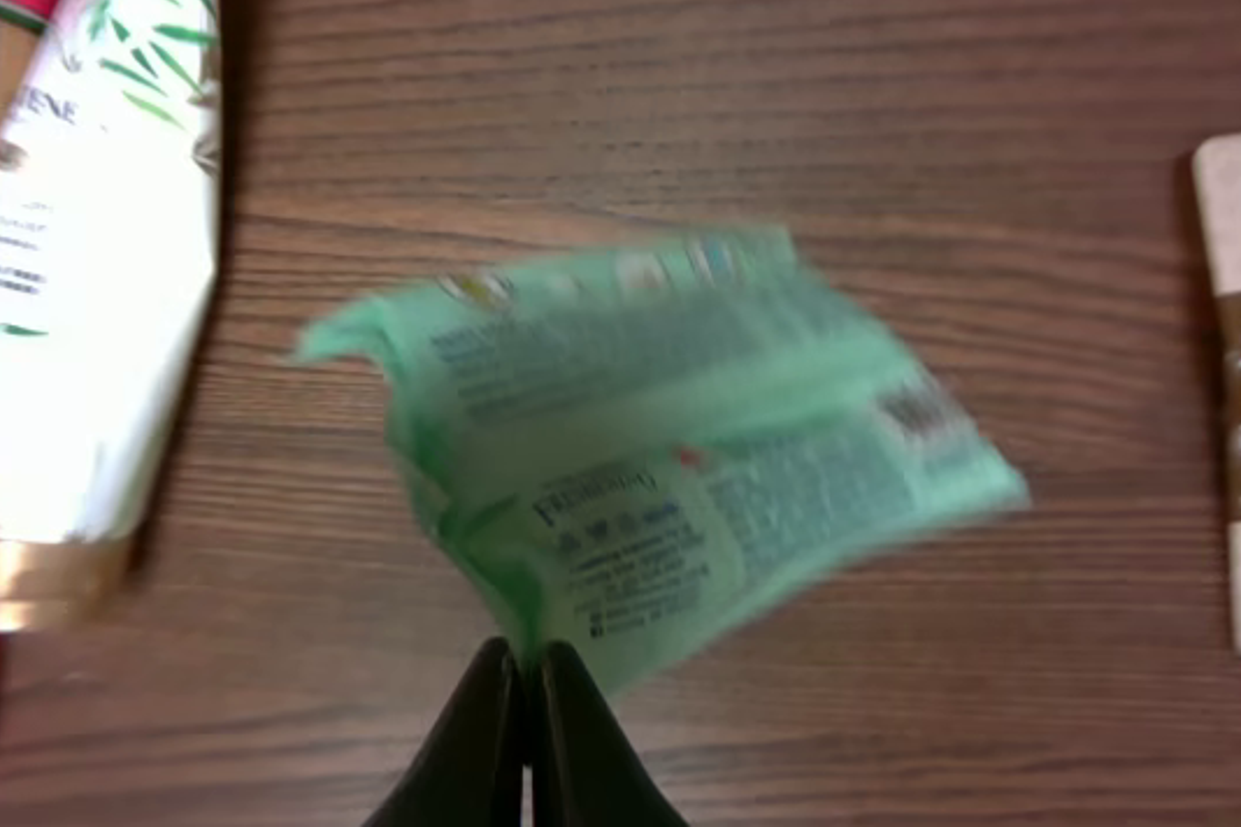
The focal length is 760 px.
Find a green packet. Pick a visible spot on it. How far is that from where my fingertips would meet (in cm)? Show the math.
Where the fingertips would meet: pixel (523, 682), depth ≈ 9.5 cm
Green packet: pixel (675, 433), depth ≈ 23.3 cm
Forward = object depth - fingertip depth = 23.3 - 9.5 = 13.8 cm
Right of the fingertips ≈ 4.6 cm
Down from the fingertips ≈ -2.6 cm
Straight-line distance = √(forward² + right² + down²) = √(13.8² + 4.6² + (-2.6)²) = 14.8 cm
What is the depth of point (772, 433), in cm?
23.4
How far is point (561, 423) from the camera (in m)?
0.235
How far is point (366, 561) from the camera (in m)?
0.245
